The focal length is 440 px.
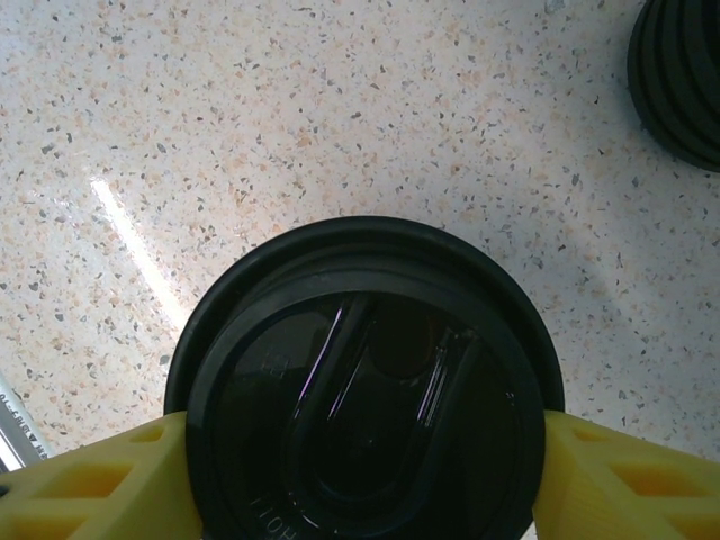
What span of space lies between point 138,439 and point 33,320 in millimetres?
146

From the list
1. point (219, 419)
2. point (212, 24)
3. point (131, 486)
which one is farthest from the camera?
point (212, 24)

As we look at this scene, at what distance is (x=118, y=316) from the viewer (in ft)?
0.611

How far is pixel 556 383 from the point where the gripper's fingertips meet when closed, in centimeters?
4.2

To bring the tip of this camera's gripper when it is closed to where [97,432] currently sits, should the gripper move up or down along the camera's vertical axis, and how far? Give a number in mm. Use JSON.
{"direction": "down", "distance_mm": 34}

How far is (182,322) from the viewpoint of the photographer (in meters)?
0.187

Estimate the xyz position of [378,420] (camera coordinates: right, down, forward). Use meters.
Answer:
(0.003, 0.029, 0.087)

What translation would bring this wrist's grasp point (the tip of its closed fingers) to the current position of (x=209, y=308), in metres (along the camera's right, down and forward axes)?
(-0.034, -0.027, 0.000)

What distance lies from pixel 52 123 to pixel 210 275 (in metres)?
0.090

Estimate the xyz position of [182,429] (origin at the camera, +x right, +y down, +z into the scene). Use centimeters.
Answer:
(-3.4, 3.0, 8.4)

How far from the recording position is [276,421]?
0.279 feet

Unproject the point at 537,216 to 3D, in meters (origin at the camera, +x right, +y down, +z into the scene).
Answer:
(0.075, -0.025, 0.188)

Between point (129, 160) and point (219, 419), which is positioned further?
point (129, 160)

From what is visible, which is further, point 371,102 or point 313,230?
point 371,102

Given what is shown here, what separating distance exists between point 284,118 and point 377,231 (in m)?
0.111

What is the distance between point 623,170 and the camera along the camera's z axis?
0.187 m

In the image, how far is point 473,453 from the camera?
0.281 feet

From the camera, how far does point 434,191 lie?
186mm

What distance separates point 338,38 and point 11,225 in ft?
0.515

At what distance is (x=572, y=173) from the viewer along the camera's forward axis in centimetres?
18.7

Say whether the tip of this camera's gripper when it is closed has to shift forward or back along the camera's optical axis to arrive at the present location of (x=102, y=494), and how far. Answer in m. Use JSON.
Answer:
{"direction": "back", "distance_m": 0.024}

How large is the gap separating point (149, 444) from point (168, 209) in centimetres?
12.9

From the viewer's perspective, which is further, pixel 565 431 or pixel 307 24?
pixel 307 24

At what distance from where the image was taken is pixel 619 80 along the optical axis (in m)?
0.184

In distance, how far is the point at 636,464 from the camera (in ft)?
0.228

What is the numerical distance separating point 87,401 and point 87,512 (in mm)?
156

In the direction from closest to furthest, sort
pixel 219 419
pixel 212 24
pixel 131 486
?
pixel 131 486 < pixel 219 419 < pixel 212 24
